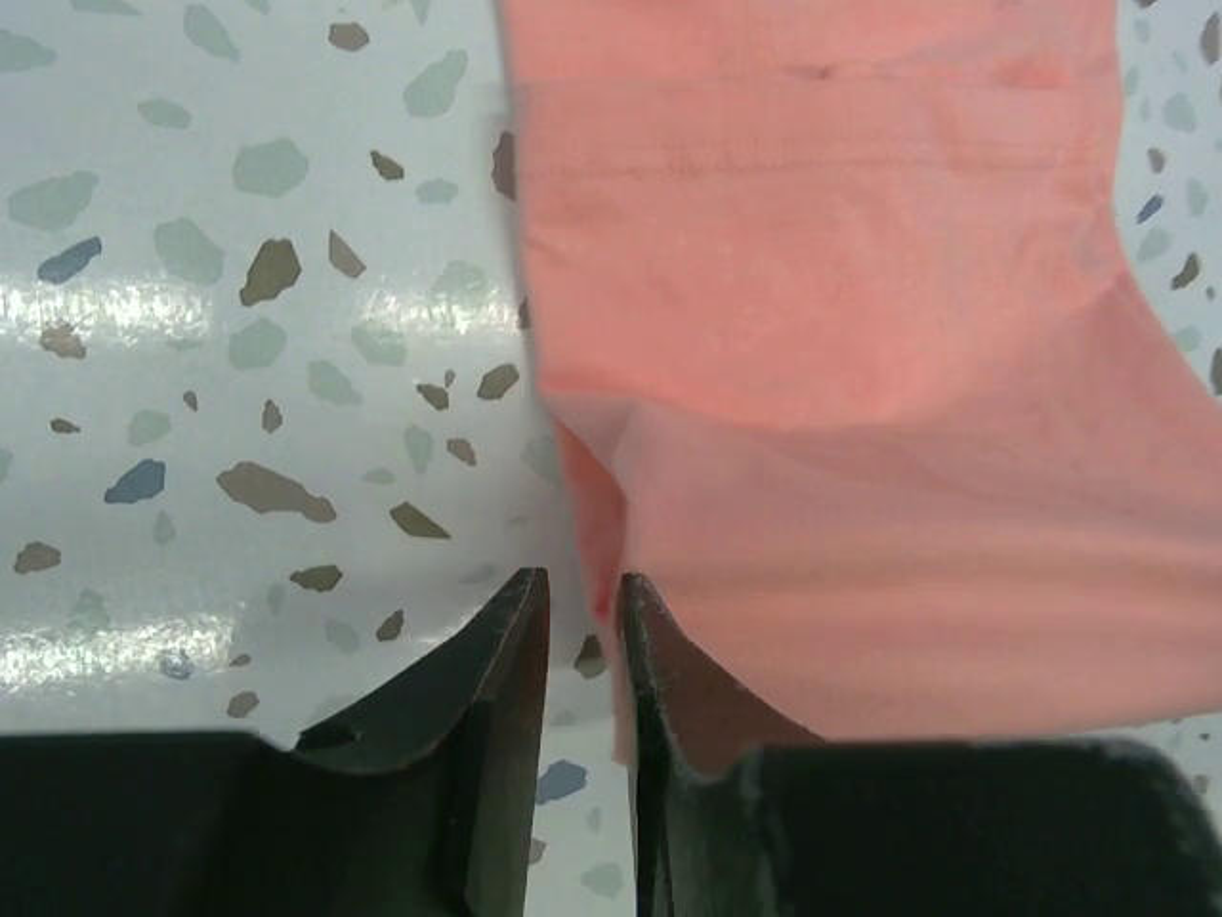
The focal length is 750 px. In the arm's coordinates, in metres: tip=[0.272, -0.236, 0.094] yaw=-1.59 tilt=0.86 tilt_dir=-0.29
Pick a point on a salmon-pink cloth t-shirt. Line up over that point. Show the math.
Salmon-pink cloth t-shirt: pixel (875, 405)
Going straight down, the gripper lands at: (510, 538)
Gap right in the picture ≈ 0.116 m
Gap up in the picture ≈ 0.042 m
Picture right, in the arm's axes = (cos(yaw), sin(yaw)) = (cos(-1.59), sin(-1.59)) = (-0.019, -1.000)
Picture up, in the arm's axes = (-sin(yaw), cos(yaw)) = (1.000, -0.019)
Move = gap right · picture right + gap up · picture up = 0.116 · (-0.019, -1.000) + 0.042 · (1.000, -0.019) = (0.040, -0.117) m
Goal = tip + move = (0.272, -0.236) + (0.040, -0.117) = (0.312, -0.353) m
Distance to move = √(0.040² + (-0.117)²) = 0.124 m
Already lined up (within 0.02 m)? 0.124 ≥ 0.02, so no
